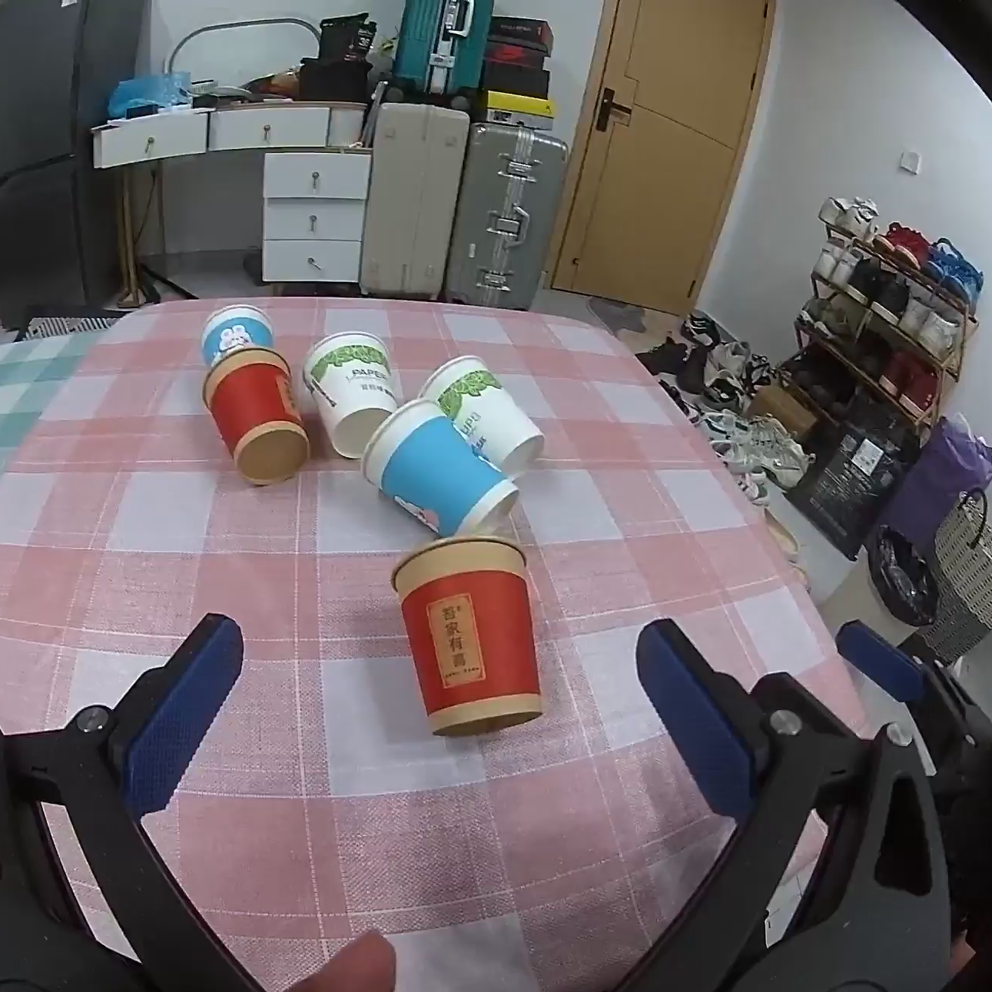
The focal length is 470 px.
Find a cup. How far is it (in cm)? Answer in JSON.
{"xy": [465, 602], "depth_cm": 20.7}
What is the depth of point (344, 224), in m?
1.404
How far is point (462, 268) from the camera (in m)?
1.555
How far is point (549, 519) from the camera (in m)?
0.344
